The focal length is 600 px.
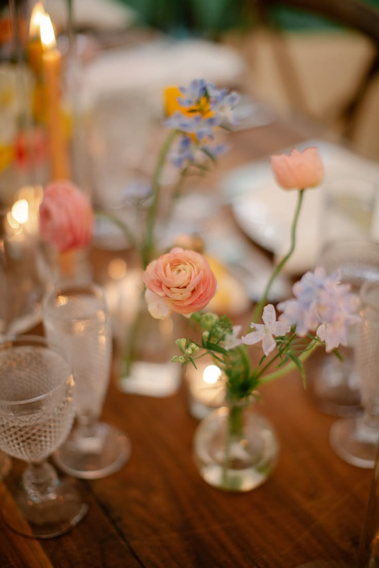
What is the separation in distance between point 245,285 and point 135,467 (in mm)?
346

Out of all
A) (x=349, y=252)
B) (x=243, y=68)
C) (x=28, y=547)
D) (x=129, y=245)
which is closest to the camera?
(x=28, y=547)

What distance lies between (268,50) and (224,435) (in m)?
2.57

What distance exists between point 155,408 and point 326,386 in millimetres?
224

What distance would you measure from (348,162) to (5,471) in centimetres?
86

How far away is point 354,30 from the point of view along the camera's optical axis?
1844 millimetres

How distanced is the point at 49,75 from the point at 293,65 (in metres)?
2.06

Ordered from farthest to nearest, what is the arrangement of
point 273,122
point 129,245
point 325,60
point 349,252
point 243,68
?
1. point 325,60
2. point 243,68
3. point 273,122
4. point 129,245
5. point 349,252

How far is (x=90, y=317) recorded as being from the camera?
0.62m

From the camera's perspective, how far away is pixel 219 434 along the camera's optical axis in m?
0.69

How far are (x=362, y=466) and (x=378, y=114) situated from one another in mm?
2214

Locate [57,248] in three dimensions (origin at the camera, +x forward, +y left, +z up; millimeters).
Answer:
(658, 145, 39)

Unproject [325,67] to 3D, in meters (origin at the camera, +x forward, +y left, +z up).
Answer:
(2.85, -0.65, 1.03)

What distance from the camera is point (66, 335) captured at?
24.7 inches

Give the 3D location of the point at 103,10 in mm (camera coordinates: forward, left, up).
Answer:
(2131, 305, 974)

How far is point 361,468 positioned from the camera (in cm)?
68

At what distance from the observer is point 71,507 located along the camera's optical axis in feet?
2.04

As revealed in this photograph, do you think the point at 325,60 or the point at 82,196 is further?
the point at 325,60

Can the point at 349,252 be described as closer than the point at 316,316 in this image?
No

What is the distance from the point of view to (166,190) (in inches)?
46.6

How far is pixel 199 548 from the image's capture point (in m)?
0.59

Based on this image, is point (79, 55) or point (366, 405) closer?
point (366, 405)

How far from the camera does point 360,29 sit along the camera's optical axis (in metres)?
1.82
